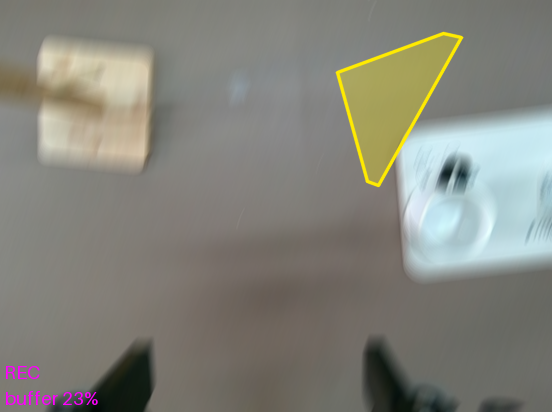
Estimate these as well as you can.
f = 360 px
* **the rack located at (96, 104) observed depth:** 0.501 m
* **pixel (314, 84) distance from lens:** 0.518 m
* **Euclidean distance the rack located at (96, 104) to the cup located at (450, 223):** 0.539 m
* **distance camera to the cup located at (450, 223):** 0.540 m
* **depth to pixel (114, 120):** 0.524 m
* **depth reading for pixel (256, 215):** 0.544 m
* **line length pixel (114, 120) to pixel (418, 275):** 0.508 m
